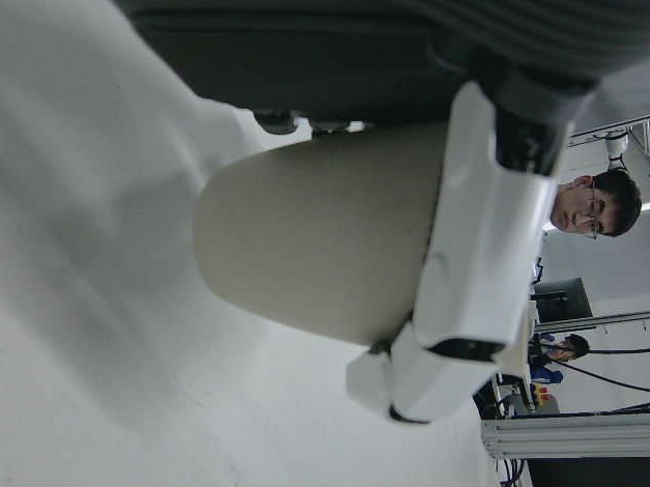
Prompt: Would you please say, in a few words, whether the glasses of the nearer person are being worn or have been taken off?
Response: Being worn

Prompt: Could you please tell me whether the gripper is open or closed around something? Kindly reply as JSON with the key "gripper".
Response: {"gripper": "closed around something"}

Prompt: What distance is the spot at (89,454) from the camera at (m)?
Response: Approximately 0.157 metres.

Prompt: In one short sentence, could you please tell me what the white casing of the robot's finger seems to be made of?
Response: It seems to be made of hard, smooth plastic.

